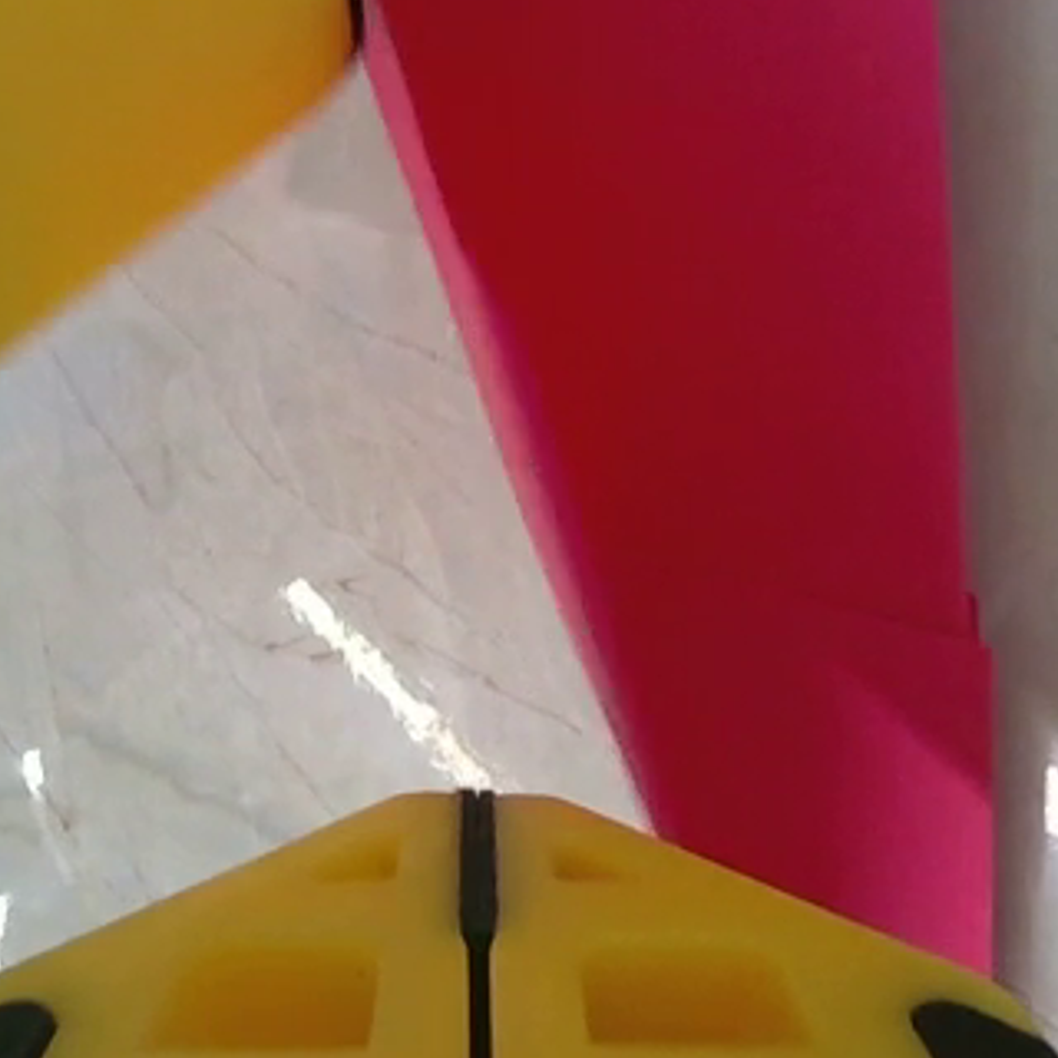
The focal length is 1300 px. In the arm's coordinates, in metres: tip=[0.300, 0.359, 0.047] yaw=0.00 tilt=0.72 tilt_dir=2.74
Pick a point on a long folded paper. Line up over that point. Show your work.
Long folded paper: at (709, 173)
Where the gripper would land: (712, 702)
Offset right in the picture ≈ 0.000 m
Offset up in the picture ≈ 0.047 m
Picture right, in the arm's axes = (cos(yaw), sin(yaw)) = (cos(0.00), sin(0.00)) = (1.000, 0.000)
Picture up, in the arm's axes = (-sin(yaw), cos(yaw)) = (0.000, 1.000)
Move = offset right × picture right + offset up × picture up = 0.000 × (1.000, 0.000) + 0.047 × (0.000, 1.000) = (0.000, 0.047) m
Target = tip + move = (0.300, 0.359) + (0.000, 0.047) = (0.300, 0.406) m
Distance to move = √(0.000² + 0.047²) = 0.047 m
Lined up to begin with (within 0.02 m)? 0.047 ≥ 0.02, so no
